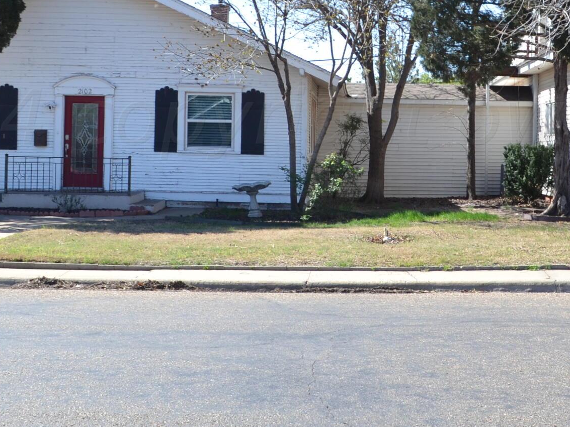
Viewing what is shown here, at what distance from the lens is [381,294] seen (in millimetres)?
11569

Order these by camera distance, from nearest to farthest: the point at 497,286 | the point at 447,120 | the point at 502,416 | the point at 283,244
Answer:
the point at 502,416, the point at 497,286, the point at 283,244, the point at 447,120

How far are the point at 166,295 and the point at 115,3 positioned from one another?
12.0 metres

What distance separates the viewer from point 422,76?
39207 millimetres

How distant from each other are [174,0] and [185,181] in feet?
12.8

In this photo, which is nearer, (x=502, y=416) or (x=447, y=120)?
(x=502, y=416)

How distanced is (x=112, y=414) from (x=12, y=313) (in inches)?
164

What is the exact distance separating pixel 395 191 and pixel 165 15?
318 inches

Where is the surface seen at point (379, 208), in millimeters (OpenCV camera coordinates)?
(2049, -108, 22033)

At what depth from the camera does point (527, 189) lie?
23.1 metres

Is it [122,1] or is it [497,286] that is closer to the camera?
[497,286]

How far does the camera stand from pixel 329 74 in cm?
2150

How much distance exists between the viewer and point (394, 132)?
2602 centimetres

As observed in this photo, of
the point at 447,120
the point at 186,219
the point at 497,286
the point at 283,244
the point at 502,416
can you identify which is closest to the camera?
the point at 502,416

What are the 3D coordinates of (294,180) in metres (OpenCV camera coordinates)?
(0.20, -0.66, 20.19)

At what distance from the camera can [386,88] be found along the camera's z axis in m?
28.7

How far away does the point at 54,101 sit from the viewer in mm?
22303

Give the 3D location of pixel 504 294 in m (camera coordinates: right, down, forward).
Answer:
(2.51, 0.93, 11.55)

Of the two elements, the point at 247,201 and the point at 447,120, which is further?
the point at 447,120

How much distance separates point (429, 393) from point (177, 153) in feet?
52.1

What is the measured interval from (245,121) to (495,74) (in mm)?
5508

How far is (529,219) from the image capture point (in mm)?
19215

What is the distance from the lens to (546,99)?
2446 centimetres
